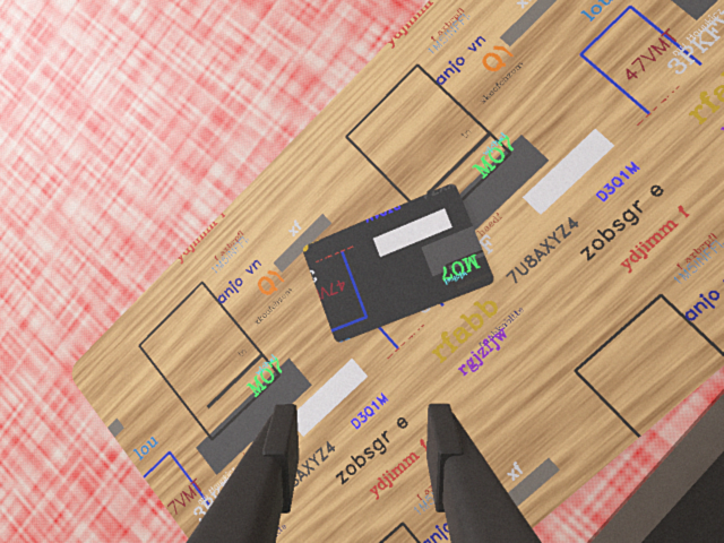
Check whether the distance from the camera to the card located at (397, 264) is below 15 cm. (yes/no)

No

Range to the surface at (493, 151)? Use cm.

28.4 cm

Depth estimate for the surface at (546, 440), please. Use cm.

26.8 cm

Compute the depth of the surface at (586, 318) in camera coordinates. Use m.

0.268 m

